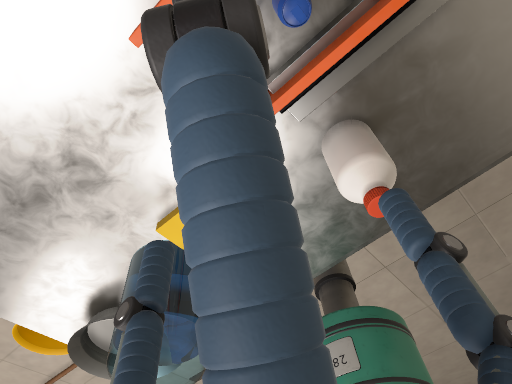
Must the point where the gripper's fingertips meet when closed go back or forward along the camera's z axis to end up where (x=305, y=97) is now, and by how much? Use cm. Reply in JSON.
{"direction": "forward", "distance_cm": 52.7}

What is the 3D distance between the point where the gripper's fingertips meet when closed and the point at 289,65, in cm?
53.8

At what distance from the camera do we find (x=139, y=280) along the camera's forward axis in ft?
0.578

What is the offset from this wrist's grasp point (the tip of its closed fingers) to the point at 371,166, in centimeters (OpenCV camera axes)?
(19.7, -3.3, 47.2)

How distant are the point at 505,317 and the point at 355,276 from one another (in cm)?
237.7

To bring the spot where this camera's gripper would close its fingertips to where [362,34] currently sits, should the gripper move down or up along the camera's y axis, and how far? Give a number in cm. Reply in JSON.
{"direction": "up", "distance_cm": 24.5}

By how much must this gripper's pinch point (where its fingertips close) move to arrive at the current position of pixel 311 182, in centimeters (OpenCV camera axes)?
(12.5, -1.1, 68.1)

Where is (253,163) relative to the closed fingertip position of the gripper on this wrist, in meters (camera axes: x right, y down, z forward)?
(-0.002, 0.008, -0.129)

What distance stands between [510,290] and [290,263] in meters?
3.193

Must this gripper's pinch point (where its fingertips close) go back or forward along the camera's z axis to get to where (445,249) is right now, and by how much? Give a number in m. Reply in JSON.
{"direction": "back", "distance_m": 0.022}

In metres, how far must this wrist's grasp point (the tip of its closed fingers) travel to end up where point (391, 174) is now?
0.539

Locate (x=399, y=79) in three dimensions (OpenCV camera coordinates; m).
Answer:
(0.277, -0.217, 0.727)

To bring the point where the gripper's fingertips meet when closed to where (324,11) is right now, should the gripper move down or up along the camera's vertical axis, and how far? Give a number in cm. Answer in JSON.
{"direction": "up", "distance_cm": 29.7}

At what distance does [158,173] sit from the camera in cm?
80.9

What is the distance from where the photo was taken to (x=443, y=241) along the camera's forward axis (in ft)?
0.515

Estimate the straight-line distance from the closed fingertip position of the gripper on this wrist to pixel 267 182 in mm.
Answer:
129

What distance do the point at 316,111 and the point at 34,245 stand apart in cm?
72.9

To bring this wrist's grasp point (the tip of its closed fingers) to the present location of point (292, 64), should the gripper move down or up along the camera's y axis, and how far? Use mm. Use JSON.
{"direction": "up", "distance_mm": 214}

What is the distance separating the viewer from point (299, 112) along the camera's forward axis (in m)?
0.720

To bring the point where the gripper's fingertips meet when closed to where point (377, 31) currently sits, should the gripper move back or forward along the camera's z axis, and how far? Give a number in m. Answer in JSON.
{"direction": "forward", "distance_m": 0.452}
